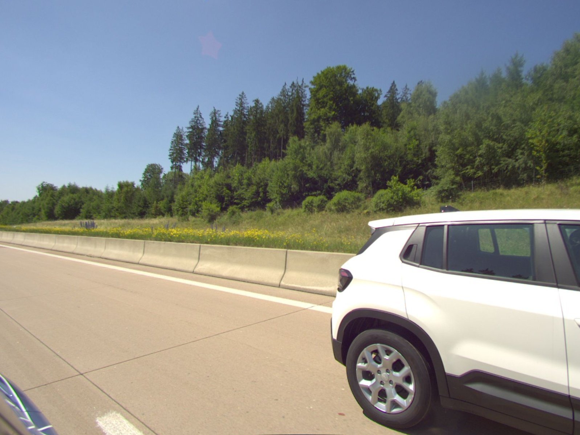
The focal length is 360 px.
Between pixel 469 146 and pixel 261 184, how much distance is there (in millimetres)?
31793

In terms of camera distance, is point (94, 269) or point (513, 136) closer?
point (94, 269)

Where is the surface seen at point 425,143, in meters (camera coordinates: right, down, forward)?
(16.99, -8.98, 44.67)

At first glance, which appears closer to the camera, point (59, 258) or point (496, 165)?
point (59, 258)

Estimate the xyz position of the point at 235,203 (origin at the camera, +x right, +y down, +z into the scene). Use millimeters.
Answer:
(-9068, -2198, 60697)

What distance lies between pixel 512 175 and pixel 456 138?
21.3 ft

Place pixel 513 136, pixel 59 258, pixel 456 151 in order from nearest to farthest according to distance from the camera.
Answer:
pixel 59 258, pixel 513 136, pixel 456 151

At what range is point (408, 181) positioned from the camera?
146 feet

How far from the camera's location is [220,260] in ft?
32.0

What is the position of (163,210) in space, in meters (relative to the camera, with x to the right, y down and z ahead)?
(-27.17, -1.41, 78.82)

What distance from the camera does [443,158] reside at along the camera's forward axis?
38337mm

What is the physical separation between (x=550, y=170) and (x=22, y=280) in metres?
39.4

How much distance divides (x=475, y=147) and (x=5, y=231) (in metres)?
44.8

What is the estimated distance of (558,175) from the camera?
34.0 metres

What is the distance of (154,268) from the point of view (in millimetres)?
11865

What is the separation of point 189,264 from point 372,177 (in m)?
36.3

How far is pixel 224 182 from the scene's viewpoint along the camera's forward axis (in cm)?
6238

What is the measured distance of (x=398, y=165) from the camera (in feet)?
142

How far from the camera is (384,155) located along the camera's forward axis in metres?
44.3

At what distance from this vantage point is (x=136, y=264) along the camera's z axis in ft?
42.2

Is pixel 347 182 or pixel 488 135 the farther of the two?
pixel 347 182

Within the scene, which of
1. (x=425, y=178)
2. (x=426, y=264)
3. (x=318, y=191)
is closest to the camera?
(x=426, y=264)

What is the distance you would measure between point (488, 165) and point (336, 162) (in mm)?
19190
